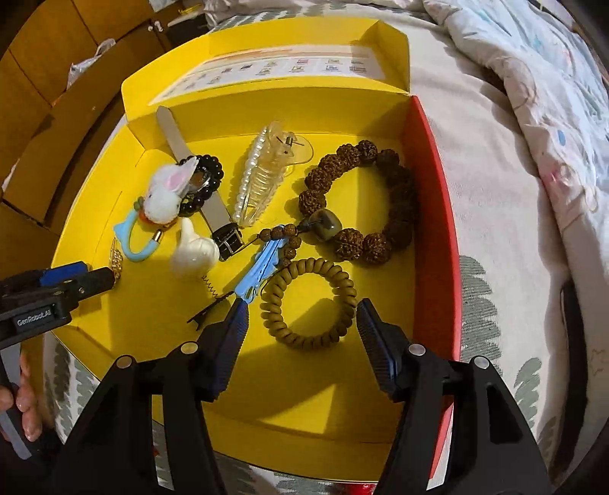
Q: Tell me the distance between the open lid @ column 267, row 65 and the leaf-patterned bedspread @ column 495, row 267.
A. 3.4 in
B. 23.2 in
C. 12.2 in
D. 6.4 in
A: C
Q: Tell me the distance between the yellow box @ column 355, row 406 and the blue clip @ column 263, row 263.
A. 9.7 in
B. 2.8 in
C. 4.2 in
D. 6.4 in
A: C
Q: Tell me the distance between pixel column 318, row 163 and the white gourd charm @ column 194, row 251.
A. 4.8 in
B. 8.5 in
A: A
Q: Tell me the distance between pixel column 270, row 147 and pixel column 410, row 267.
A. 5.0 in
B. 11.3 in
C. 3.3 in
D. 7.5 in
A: A
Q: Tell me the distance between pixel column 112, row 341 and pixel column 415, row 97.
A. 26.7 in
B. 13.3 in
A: B
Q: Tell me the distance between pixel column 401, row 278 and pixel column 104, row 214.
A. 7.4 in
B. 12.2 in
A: B
